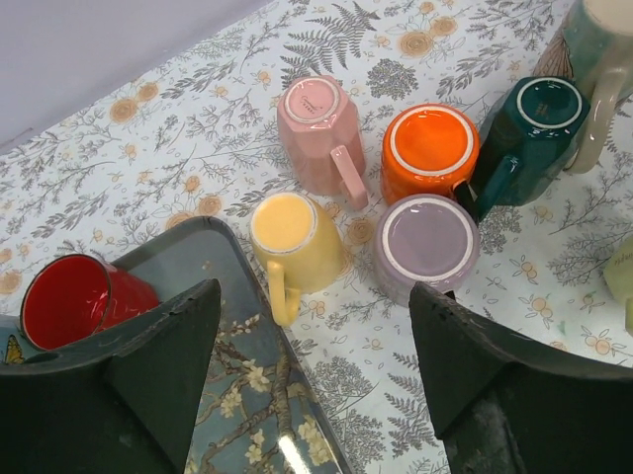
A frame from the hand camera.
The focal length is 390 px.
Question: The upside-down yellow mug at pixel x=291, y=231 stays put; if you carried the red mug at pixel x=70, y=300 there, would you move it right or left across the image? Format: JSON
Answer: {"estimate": "right"}

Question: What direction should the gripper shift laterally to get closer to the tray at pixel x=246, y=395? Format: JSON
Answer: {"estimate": "left"}

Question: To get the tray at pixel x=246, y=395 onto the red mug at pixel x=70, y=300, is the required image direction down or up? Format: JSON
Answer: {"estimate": "up"}

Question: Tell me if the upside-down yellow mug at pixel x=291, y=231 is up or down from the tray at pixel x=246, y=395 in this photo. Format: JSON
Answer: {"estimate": "up"}

